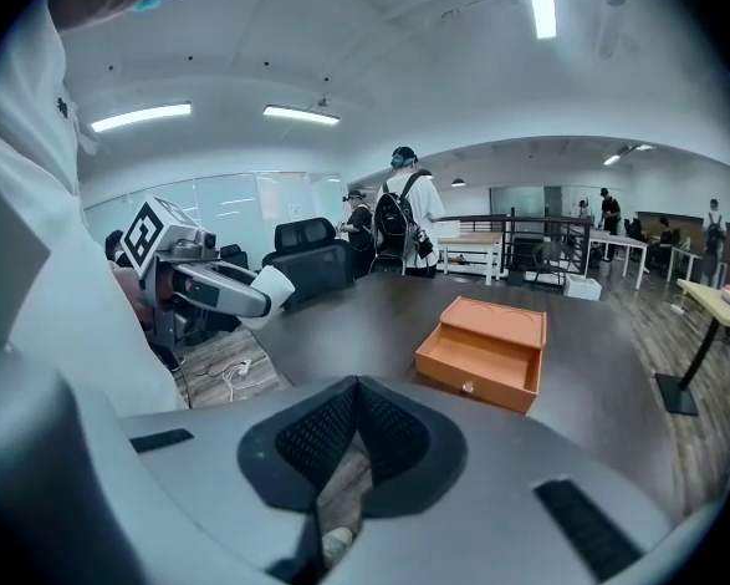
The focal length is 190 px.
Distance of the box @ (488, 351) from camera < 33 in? yep
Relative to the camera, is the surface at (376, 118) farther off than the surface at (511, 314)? yep
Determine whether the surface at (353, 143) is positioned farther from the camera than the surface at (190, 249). yep
